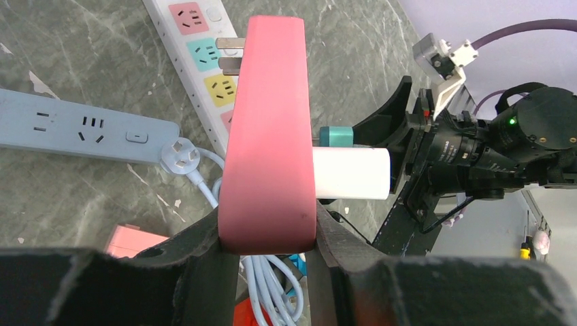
Prompt: Distance of point (47,117) from the lens? A rough figure will do.
Response: Somewhere near 24 centimetres.

Prompt: Estimate how far point (18,87) lies from point (273,173) in the physical scene. A rough figure will do.
Response: Somewhere around 29 centimetres.

Prompt: Which lies at the greater depth: point (152,32) or point (294,182)?
Response: Point (152,32), I'd say.

